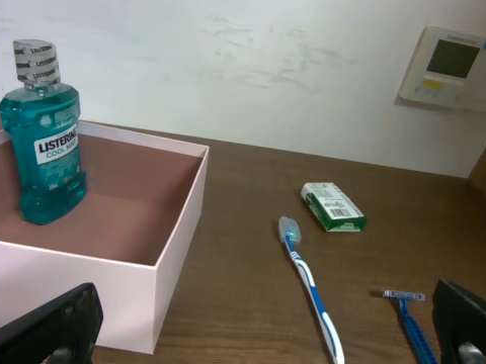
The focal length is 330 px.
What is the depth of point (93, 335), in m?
0.092
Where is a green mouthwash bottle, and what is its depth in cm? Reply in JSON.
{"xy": [39, 106], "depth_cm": 28.4}
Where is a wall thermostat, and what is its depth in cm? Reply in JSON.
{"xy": [456, 80], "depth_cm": 59.7}
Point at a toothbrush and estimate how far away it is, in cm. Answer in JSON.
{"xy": [289, 229], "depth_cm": 39.5}
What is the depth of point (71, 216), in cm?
35.7
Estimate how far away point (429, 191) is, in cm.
61.4
